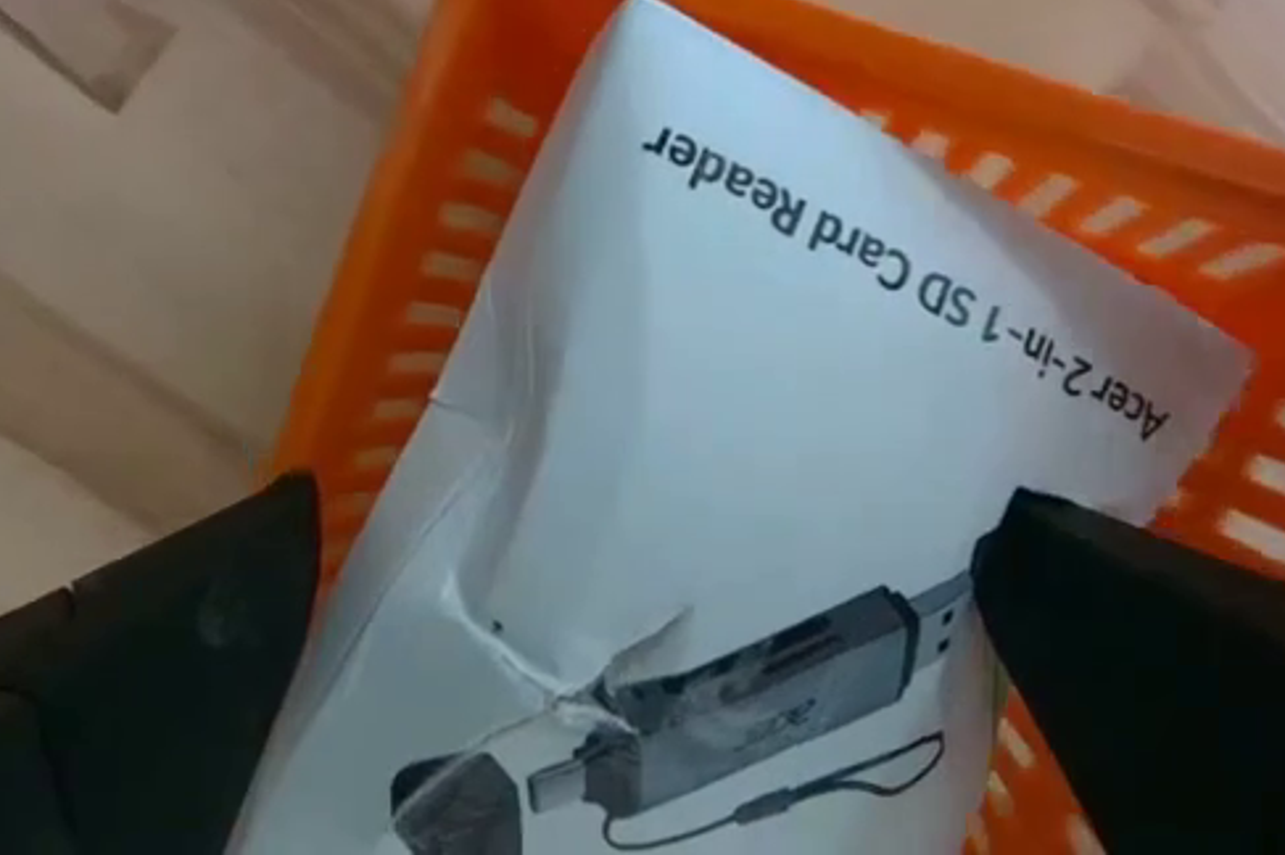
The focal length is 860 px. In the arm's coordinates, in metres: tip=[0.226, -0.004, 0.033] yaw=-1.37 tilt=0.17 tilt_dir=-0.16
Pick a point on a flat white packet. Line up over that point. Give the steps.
Flat white packet: at (798, 436)
Where the gripper would land: (665, 526)
Gap right in the image ≈ 0.012 m
Gap up in the image ≈ 0.015 m
Image right, in the arm's axes = (cos(yaw), sin(yaw)) = (cos(-1.37), sin(-1.37)) = (0.199, -0.980)
Image up, in the arm's axes = (-sin(yaw), cos(yaw)) = (0.980, 0.199)
Move = gap right × image right + gap up × image up = 0.012 × (0.199, -0.980) + 0.015 × (0.980, 0.199) = (0.017, -0.009) m
Target = tip + move = (0.226, -0.004) + (0.017, -0.009) = (0.243, -0.013) m
Length of the move = √(0.017² + (-0.009)²) = 0.019 m
Lined up before the move (within 0.02 m)? 0.019 < 0.02, so yes
